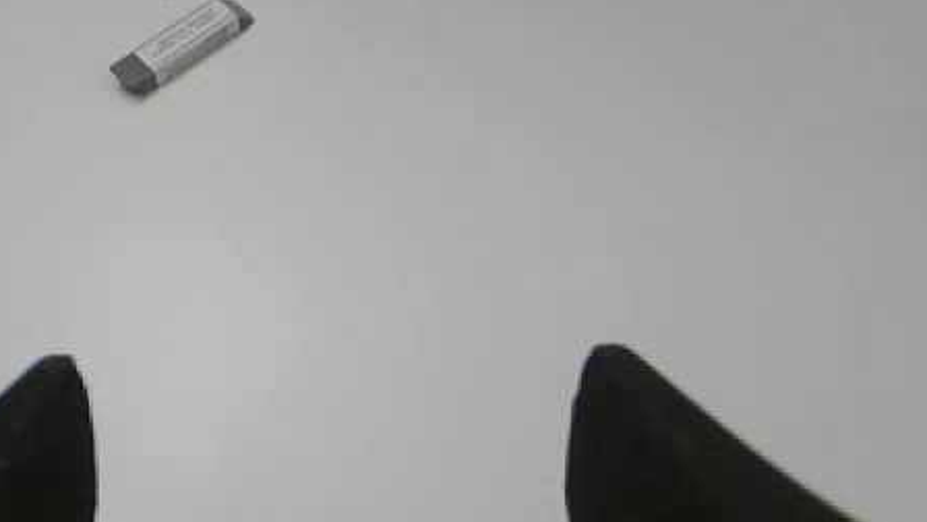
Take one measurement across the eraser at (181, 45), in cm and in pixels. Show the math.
Actual size ≈ 6.2 cm
Endpoints: (120, 86), (240, 6)
Apparent size = √((240 - 120)² + (86 - 6)²) = 144 px
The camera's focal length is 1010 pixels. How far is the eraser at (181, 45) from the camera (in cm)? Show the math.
Distance from the camera = focal length · actual size / apparent size = 1010 · 6.2 / 144 = 43.5 cm
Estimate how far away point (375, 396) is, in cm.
34.8
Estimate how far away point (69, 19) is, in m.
0.44
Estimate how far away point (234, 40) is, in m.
0.43
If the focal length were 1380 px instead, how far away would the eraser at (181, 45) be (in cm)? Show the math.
Distance from the camera = focal length · actual size / apparent size = 1380 · 6.2 / 144 = 59.4 cm
